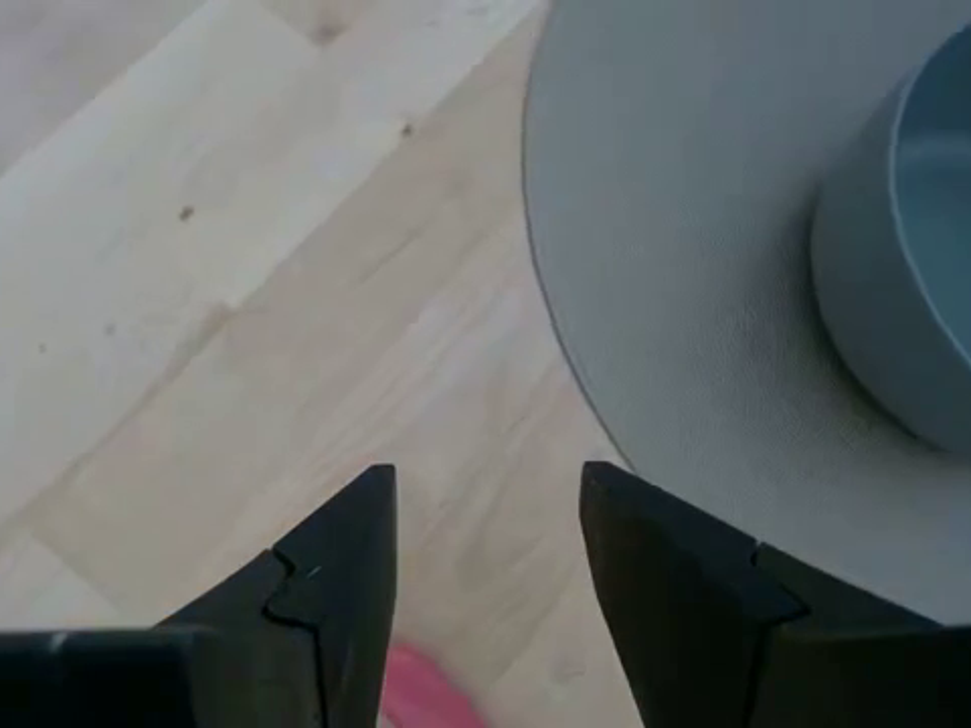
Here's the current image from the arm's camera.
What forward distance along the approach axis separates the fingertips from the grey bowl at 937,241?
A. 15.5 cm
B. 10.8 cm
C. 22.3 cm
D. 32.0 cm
A
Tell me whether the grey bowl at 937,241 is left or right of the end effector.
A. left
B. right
B
